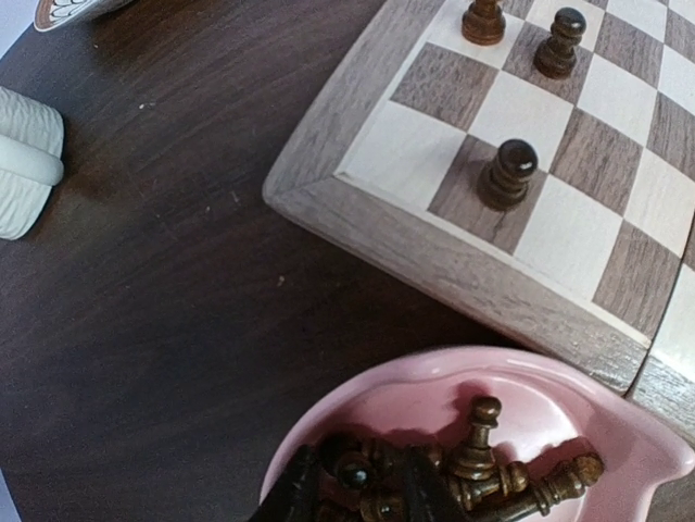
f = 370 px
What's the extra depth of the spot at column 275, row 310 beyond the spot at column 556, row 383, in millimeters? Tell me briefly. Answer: Close to 50 millimetres.
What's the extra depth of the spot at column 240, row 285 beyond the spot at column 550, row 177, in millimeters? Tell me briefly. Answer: Close to 43 millimetres.
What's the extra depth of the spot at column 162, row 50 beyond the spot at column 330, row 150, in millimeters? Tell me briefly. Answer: Close to 57 millimetres.
